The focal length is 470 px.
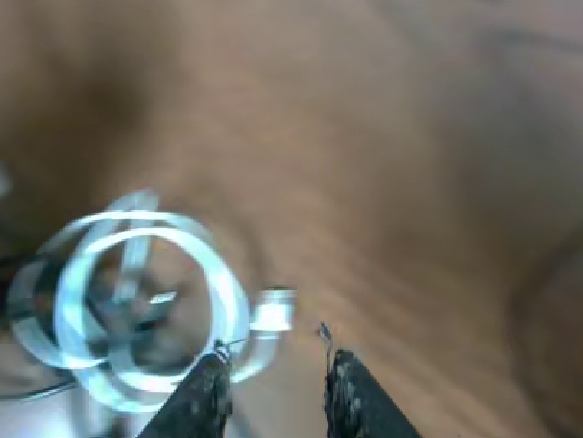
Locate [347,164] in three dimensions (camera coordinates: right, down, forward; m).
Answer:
(0.035, -0.034, 0.301)

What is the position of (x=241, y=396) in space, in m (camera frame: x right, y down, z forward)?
(-0.029, 0.100, 0.259)

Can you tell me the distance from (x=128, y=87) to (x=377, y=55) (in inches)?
6.60

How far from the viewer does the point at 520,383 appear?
0.911 ft

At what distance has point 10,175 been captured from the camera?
276 mm

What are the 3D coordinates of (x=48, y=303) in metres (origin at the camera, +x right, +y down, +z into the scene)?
(-0.140, 0.048, 0.260)

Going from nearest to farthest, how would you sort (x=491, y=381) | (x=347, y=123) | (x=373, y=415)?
(x=373, y=415) < (x=491, y=381) < (x=347, y=123)

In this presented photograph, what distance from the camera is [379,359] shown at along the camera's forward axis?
0.895 ft

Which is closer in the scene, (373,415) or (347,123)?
(373,415)

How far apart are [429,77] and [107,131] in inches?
8.52

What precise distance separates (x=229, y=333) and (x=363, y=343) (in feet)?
0.257

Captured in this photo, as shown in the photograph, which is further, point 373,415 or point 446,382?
point 446,382

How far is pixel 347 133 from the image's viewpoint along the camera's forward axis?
1.007 feet

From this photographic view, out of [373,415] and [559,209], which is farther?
[559,209]

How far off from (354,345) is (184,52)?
21.6 cm

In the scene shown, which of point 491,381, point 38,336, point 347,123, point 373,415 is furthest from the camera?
point 347,123

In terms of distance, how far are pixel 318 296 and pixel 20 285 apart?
17.4 centimetres

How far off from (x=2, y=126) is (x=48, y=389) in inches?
6.42

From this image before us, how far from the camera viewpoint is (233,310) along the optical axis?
0.270 meters

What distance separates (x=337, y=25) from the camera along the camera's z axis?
0.327m

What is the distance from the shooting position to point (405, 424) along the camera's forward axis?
6.7cm

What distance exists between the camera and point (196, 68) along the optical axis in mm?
307

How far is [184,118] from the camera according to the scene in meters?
0.297
